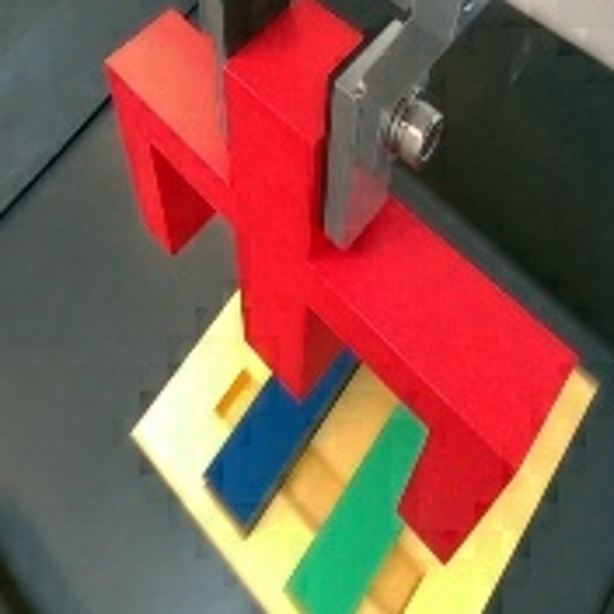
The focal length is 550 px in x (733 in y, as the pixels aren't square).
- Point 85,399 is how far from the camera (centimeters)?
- Point 85,399 sits about 44.3 cm away.
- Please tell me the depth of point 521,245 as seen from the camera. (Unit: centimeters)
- 45.6 cm.
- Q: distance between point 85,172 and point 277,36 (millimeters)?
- About 430 mm apart.
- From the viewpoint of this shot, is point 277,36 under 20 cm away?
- Yes
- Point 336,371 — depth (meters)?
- Somewhere near 0.361 m.
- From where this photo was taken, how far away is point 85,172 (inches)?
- Point 85,172 sits about 20.1 in away.
